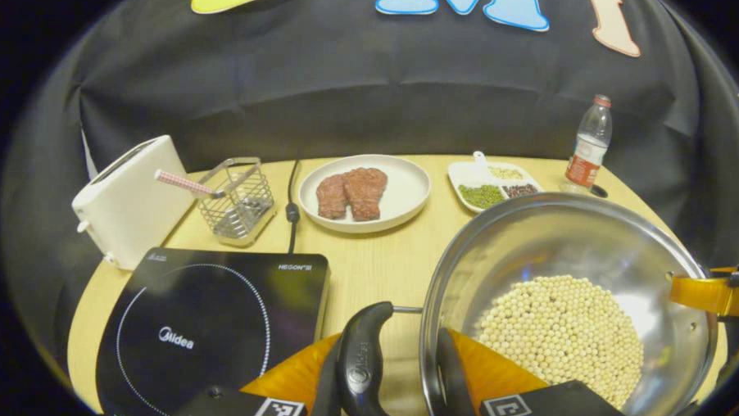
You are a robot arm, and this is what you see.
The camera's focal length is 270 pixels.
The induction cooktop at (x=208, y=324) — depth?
The induction cooktop at (x=208, y=324) sits 7.4 in from the camera.

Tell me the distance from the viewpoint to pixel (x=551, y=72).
From the viewpoint of this photo, pixel (x=551, y=72) is 15.2 in away.

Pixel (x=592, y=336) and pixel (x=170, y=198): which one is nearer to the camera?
Between pixel (x=592, y=336) and pixel (x=170, y=198), the lens is nearest to pixel (x=592, y=336).

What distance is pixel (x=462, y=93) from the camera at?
Pixel (x=462, y=93) has a depth from the camera of 17.7 in.

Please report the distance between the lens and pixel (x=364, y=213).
Pixel (x=364, y=213) appears at a camera distance of 15.1 in.

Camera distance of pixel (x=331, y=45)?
The estimated depth of pixel (x=331, y=45) from the camera is 16.2 in.

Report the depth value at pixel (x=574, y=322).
The distance from the camera to pixel (x=574, y=322) comes out to 6.2 in.

